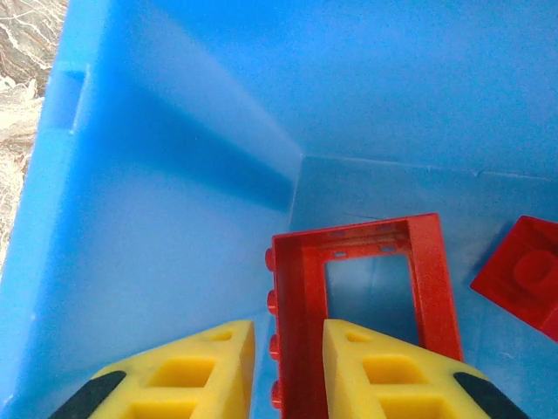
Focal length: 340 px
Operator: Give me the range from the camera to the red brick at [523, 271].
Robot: 110 mm
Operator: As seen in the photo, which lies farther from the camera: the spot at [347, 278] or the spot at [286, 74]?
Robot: the spot at [347, 278]
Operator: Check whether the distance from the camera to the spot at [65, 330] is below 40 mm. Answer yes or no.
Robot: no
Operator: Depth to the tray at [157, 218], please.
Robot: 82 mm
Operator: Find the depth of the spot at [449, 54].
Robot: 74 mm
